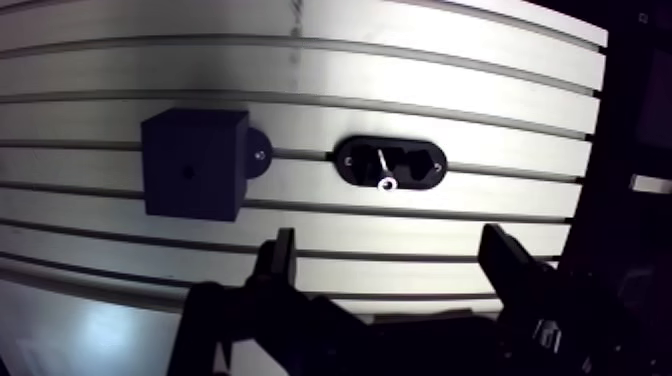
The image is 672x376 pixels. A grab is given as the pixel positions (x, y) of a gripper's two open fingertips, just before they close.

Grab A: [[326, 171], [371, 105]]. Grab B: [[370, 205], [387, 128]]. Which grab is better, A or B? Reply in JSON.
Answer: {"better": "B", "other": "slips"}

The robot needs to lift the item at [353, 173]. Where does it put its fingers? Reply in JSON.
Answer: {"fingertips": [[386, 200], [404, 135]]}

